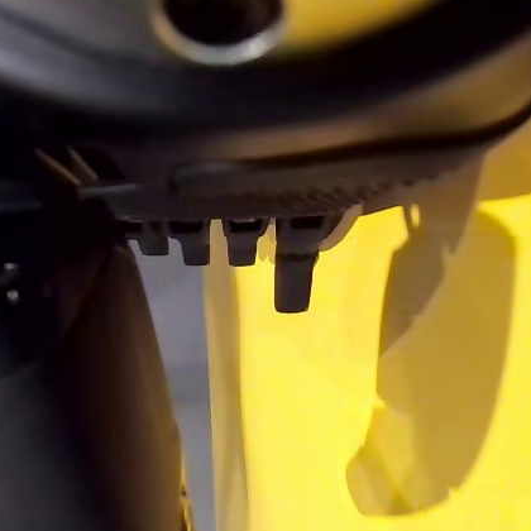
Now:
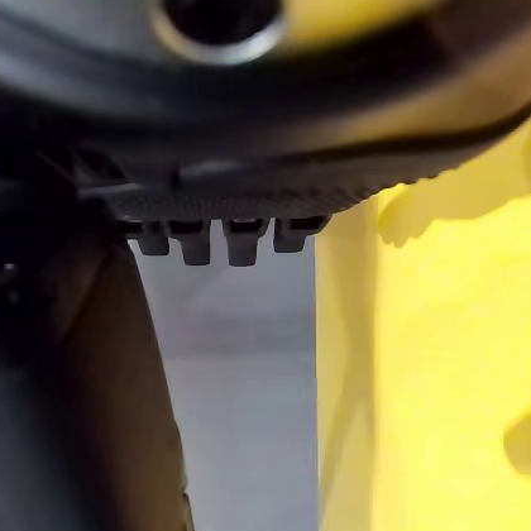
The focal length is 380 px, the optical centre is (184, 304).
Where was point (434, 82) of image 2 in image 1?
on the gripper
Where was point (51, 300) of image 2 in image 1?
on the gripper
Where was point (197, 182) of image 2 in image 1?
on the gripper
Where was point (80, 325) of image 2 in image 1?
on the gripper
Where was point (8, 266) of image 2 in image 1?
on the gripper
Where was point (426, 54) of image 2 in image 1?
on the gripper
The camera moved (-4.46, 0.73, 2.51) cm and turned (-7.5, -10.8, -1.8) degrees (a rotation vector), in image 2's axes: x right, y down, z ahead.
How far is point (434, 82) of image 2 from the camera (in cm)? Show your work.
Same point in image 1: it moves with the camera, so can't triangulate
Depth by eye ≈ 4.6 cm
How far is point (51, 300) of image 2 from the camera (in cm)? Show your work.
Same point in image 1: it moves with the camera, so can't triangulate
Depth by eye ≈ 4.4 cm
